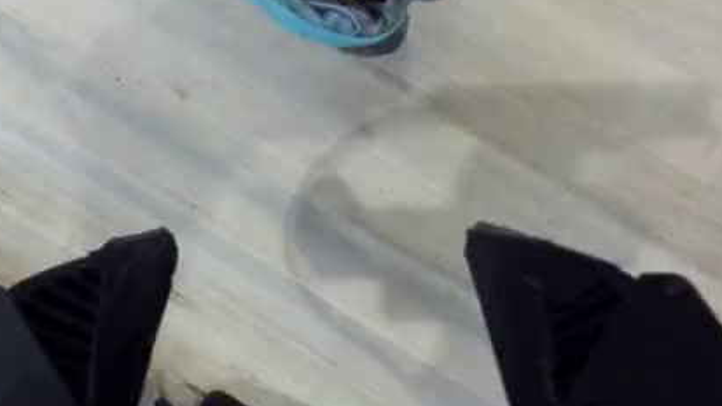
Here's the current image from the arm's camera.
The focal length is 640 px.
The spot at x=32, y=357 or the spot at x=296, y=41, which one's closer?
the spot at x=32, y=357

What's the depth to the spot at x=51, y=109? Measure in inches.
around 16.7in

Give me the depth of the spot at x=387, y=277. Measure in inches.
around 16.8in

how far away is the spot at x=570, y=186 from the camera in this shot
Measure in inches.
around 16.1in

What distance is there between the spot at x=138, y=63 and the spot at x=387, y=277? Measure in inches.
around 8.5in

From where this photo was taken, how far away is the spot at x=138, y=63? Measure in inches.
around 16.3in

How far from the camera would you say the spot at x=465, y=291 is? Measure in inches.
around 16.7in

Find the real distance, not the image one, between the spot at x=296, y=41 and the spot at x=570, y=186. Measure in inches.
around 7.7in

